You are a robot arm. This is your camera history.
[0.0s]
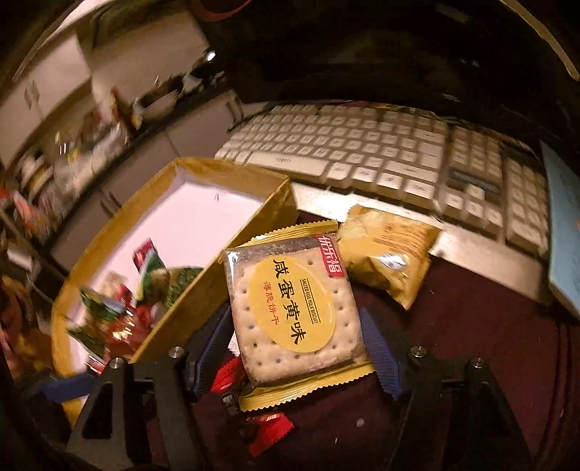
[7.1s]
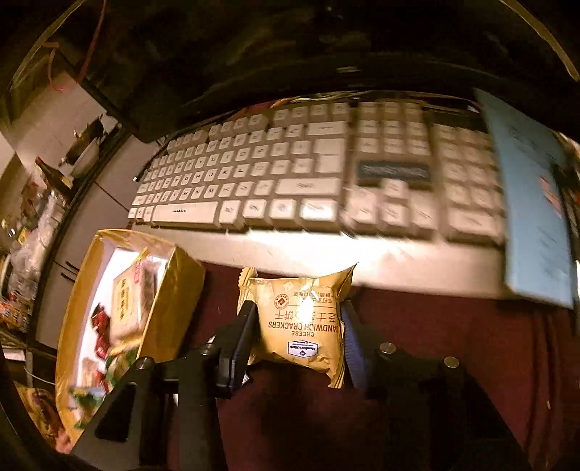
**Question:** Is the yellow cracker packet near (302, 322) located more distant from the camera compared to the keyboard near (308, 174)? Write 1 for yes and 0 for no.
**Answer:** 0

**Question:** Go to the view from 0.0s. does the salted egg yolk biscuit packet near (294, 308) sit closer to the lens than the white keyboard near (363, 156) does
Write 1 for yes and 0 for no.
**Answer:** 1

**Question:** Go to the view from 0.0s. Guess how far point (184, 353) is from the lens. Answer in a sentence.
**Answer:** It's roughly 7.1cm from the lens.

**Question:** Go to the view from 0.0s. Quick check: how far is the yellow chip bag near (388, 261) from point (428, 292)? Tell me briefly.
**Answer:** Straight line: 4.2cm.

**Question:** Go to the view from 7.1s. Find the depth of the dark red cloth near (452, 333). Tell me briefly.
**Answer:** About 10.3cm.

